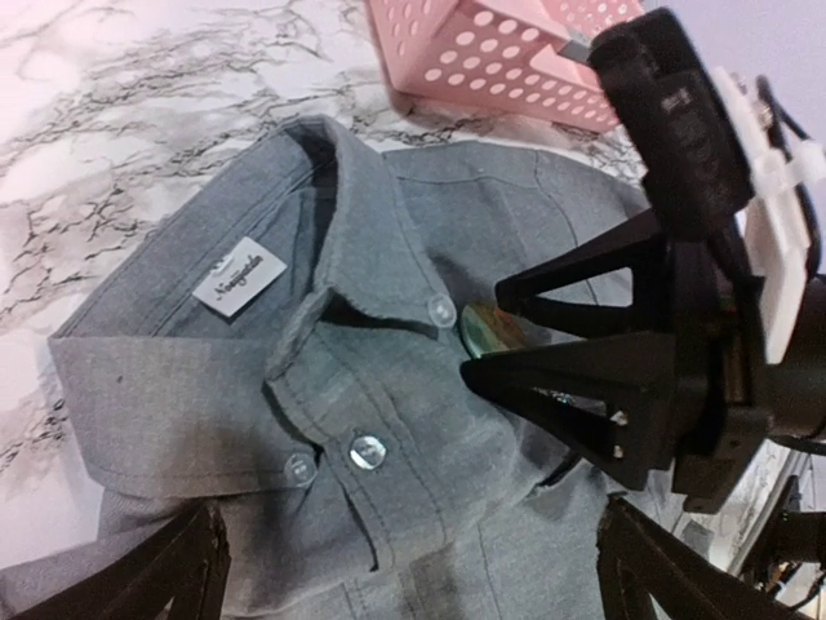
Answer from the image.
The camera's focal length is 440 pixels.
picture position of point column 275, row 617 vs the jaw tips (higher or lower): lower
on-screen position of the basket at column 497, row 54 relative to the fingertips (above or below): above
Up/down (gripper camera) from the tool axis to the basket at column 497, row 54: up
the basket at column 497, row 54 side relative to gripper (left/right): right
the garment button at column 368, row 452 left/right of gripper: left
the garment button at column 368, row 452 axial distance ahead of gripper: 46 millimetres
